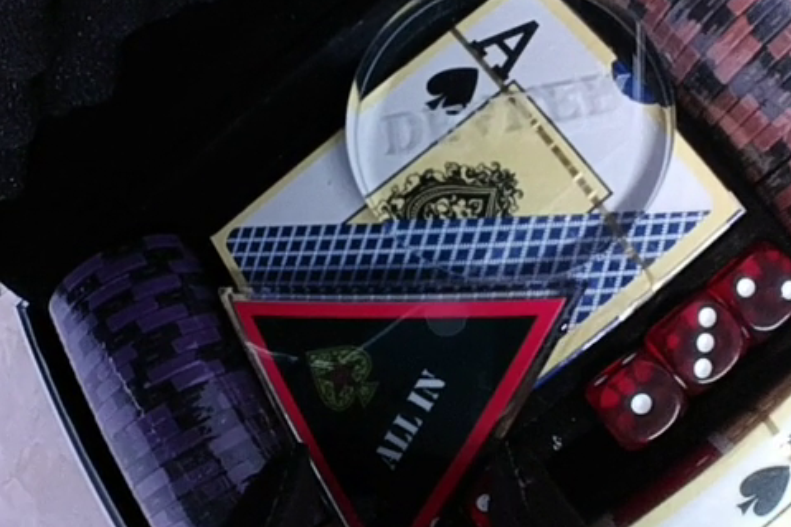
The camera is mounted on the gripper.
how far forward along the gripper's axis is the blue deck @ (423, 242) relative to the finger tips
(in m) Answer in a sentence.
The remaining forward travel before the fingers are even with the blue deck @ (423, 242) is 0.029 m.
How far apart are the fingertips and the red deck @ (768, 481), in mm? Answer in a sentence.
Distance from the claw tips to the red deck @ (768, 481) is estimated at 69 mm.
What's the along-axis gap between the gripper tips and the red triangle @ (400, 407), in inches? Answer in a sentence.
Measured along the approach axis, the fingertips are short of the red triangle @ (400, 407) by 0.2 in.
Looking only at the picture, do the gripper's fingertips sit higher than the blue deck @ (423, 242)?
No.
